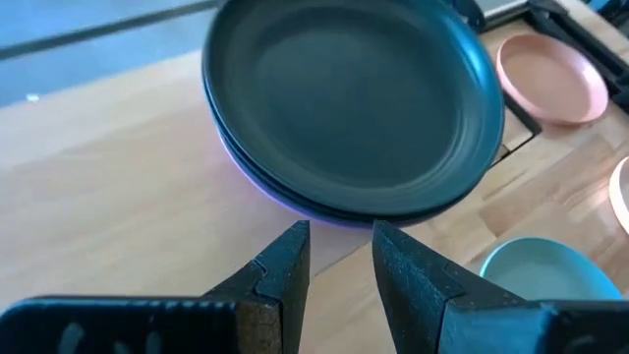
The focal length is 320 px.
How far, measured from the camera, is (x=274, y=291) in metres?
0.060

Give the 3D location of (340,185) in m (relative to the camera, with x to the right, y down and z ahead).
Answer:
(0.013, 0.003, 0.179)

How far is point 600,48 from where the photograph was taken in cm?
55.9

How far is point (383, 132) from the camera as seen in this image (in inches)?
8.17

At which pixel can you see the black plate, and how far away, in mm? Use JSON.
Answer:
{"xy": [344, 98], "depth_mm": 213}

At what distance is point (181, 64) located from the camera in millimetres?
245

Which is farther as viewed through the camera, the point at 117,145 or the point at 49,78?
the point at 49,78

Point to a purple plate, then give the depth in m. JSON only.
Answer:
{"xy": [257, 185], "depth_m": 0.179}

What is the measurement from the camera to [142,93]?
22.8 centimetres

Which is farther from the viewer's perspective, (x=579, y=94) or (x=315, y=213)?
(x=579, y=94)

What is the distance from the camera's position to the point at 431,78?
9.07 inches

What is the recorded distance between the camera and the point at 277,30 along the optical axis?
21.6 cm

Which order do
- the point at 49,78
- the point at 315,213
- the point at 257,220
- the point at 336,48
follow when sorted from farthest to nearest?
the point at 49,78
the point at 336,48
the point at 257,220
the point at 315,213

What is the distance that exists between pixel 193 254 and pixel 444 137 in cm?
17.4

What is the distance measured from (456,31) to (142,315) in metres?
0.266

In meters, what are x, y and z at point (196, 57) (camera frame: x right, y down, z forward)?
(-0.095, -0.096, 0.250)

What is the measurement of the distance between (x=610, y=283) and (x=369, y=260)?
0.926 feet

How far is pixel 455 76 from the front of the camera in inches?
9.02

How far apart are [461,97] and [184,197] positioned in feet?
0.653
